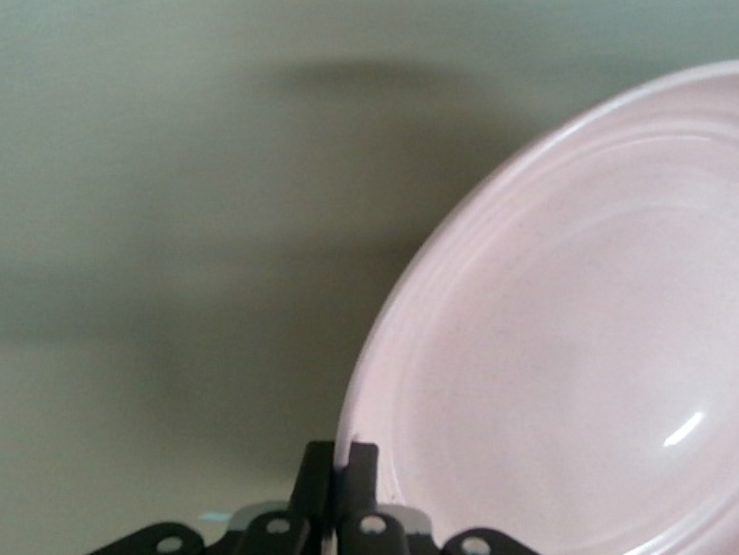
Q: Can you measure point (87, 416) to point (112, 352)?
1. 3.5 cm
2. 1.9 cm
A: 1. 3.5 cm
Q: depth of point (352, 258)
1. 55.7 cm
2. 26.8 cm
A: 2. 26.8 cm
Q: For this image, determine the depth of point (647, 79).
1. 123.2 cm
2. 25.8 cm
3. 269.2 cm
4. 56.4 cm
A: 2. 25.8 cm
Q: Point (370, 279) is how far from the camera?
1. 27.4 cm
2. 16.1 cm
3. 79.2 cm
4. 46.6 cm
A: 1. 27.4 cm
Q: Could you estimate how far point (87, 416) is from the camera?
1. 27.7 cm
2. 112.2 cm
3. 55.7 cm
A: 1. 27.7 cm
